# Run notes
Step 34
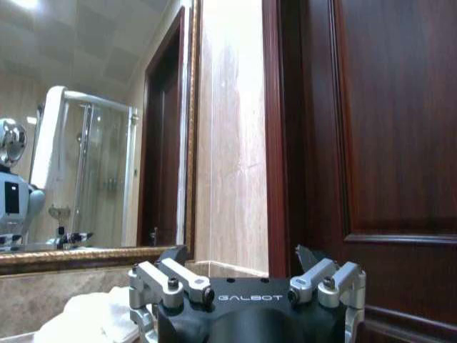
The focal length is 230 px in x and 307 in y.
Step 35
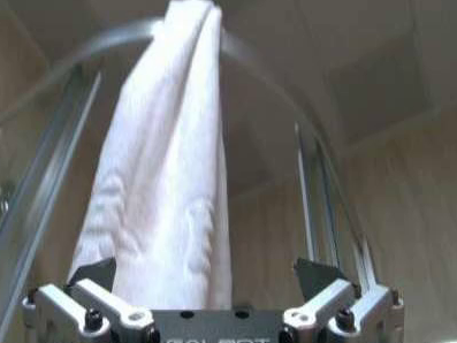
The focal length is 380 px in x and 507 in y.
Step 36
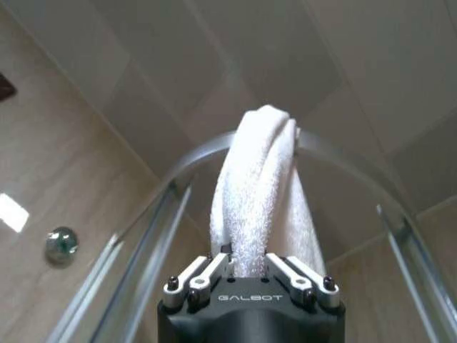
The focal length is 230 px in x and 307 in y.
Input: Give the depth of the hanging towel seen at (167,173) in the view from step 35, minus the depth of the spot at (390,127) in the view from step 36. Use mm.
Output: -382
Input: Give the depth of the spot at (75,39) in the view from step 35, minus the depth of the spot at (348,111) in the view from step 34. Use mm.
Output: 610
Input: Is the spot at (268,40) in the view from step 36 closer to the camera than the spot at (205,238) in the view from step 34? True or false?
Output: true
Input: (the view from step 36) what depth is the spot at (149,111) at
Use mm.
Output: 1038
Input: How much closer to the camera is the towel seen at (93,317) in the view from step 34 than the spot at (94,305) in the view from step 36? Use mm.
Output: 174
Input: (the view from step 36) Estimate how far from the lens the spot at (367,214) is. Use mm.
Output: 1047
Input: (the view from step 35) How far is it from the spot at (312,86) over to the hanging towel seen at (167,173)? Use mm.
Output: 985
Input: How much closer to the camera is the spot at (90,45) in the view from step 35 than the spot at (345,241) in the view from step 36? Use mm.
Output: 207
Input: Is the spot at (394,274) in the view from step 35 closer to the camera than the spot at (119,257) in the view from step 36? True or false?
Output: false
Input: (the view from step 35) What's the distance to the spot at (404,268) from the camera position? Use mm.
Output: 1204
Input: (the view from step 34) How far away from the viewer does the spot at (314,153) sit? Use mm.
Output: 759
